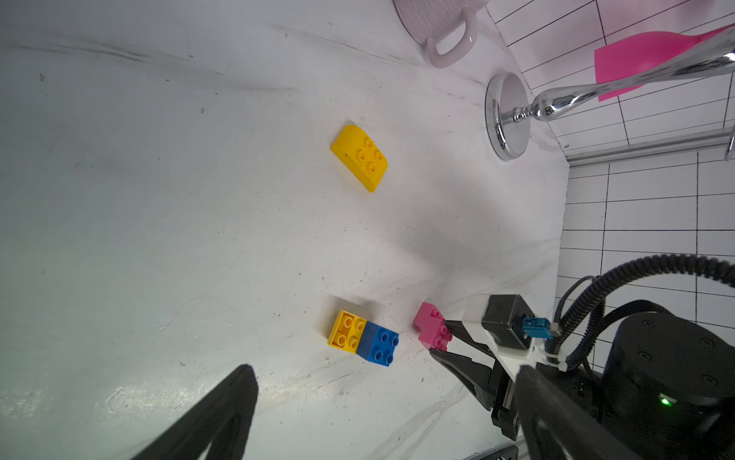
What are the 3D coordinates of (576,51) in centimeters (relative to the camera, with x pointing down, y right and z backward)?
(-31.4, 36.4, -48.1)

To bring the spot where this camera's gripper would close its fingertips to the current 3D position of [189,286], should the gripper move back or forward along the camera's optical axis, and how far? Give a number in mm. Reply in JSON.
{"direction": "forward", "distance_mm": 89}

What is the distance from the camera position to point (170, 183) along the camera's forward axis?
0.580ft

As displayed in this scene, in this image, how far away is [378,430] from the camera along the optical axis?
1.015ft

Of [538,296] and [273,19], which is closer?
[273,19]

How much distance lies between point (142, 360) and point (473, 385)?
0.932 ft

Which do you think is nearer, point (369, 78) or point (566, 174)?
point (369, 78)

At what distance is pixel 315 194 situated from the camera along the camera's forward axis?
9.80 inches

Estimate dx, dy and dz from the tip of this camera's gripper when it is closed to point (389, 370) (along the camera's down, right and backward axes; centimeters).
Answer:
(10.9, 1.1, -22.3)

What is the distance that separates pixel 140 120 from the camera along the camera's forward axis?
0.17 m

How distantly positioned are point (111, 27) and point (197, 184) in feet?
0.31

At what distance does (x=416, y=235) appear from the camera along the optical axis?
13.68 inches

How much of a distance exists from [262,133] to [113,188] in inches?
3.98

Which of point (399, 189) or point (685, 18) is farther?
point (685, 18)

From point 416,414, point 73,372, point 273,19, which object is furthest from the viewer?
point 416,414

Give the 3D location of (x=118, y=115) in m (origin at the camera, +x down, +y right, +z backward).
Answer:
(-0.067, -0.162, -0.159)

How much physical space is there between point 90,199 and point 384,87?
27.2 cm

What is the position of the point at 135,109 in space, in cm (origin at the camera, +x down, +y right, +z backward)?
(-7.2, -15.6, -16.4)

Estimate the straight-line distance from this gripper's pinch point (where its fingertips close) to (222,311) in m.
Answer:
0.16

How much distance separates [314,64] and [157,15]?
0.11 meters

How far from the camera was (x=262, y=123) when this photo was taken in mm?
215

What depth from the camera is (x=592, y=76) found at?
518 millimetres

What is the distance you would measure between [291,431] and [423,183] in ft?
0.98

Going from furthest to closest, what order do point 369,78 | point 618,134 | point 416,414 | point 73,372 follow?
point 618,134 > point 416,414 > point 369,78 > point 73,372

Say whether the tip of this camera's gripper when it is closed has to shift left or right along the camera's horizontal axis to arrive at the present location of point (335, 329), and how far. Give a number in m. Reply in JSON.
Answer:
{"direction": "left", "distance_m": 0.043}

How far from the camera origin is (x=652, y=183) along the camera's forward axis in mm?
659

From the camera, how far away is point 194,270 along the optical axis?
0.612ft
